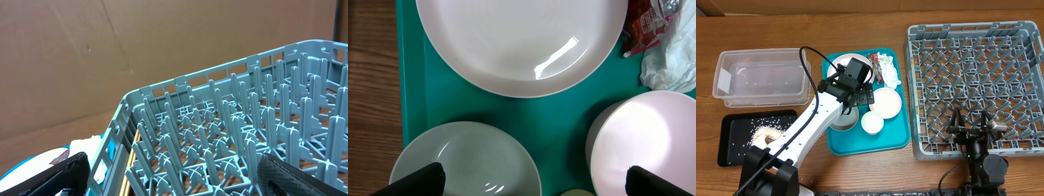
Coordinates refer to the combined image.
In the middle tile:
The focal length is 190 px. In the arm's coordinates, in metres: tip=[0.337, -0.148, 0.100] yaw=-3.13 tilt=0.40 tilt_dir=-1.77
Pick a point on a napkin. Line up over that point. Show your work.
Napkin: pixel (679, 47)
Going straight down, the gripper lands at: (526, 132)
Gap right in the picture ~ 0.132 m
Gap up in the picture ~ 0.080 m
Picture right, in the arm's axes = (cos(yaw), sin(yaw)) = (cos(-3.13), sin(-3.13)) = (-1.000, -0.012)
Picture up, in the arm's axes = (-sin(yaw), cos(yaw)) = (0.012, -1.000)
Move = gap right * picture right + gap up * picture up = 0.132 * (-1.000, -0.012) + 0.080 * (0.012, -1.000) = (-0.131, -0.082) m
Target = tip + move = (0.337, -0.148) + (-0.131, -0.082) = (0.206, -0.230) m
Length of the move = sqrt((-0.131)**2 + (-0.082)**2) = 0.155 m
Lined up before moving (within 0.02 m)? 0.155 >= 0.02, so no
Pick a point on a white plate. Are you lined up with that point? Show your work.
White plate: pixel (518, 40)
Going straight down, the gripper lands at: (526, 132)
Gap right in the picture ~ -0.009 m
Gap up in the picture ~ 0.091 m
Picture right, in the arm's axes = (cos(yaw), sin(yaw)) = (cos(-3.13), sin(-3.13)) = (-1.000, -0.012)
Picture up, in the arm's axes = (-sin(yaw), cos(yaw)) = (0.012, -1.000)
Move = gap right * picture right + gap up * picture up = -0.009 * (-1.000, -0.012) + 0.091 * (0.012, -1.000) = (0.010, -0.091) m
Target = tip + move = (0.337, -0.148) + (0.010, -0.091) = (0.347, -0.239) m
Length of the move = sqrt(0.010**2 + (-0.091)**2) = 0.092 m
Lined up (within 0.02 m)? 0.092 >= 0.02, so no
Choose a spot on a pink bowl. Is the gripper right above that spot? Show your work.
Pink bowl: pixel (653, 146)
Going straight down, the gripper lands at: (526, 132)
Gap right in the picture ~ 0.138 m
Gap up in the picture ~ -0.017 m
Picture right, in the arm's axes = (cos(yaw), sin(yaw)) = (cos(-3.13), sin(-3.13)) = (-1.000, -0.012)
Picture up, in the arm's axes = (-sin(yaw), cos(yaw)) = (0.012, -1.000)
Move = gap right * picture right + gap up * picture up = 0.138 * (-1.000, -0.012) + (-0.017) * (0.012, -1.000) = (-0.138, 0.015) m
Target = tip + move = (0.337, -0.148) + (-0.138, 0.015) = (0.199, -0.133) m
Length of the move = sqrt((-0.138)**2 + 0.015**2) = 0.139 m
Lined up (within 0.02 m)? 0.139 >= 0.02, so no
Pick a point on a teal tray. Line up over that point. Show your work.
Teal tray: pixel (565, 117)
Going straight down, the gripper lands at: (526, 132)
Gap right in the picture ~ 0.039 m
Gap up in the picture ~ 0.016 m
Picture right, in the arm's axes = (cos(yaw), sin(yaw)) = (cos(-3.13), sin(-3.13)) = (-1.000, -0.012)
Picture up, in the arm's axes = (-sin(yaw), cos(yaw)) = (0.012, -1.000)
Move = gap right * picture right + gap up * picture up = 0.039 * (-1.000, -0.012) + 0.016 * (0.012, -1.000) = (-0.039, -0.016) m
Target = tip + move = (0.337, -0.148) + (-0.039, -0.016) = (0.298, -0.164) m
Length of the move = sqrt((-0.039)**2 + (-0.016)**2) = 0.042 m
Lined up before moving (within 0.02 m)? 0.042 >= 0.02, so no
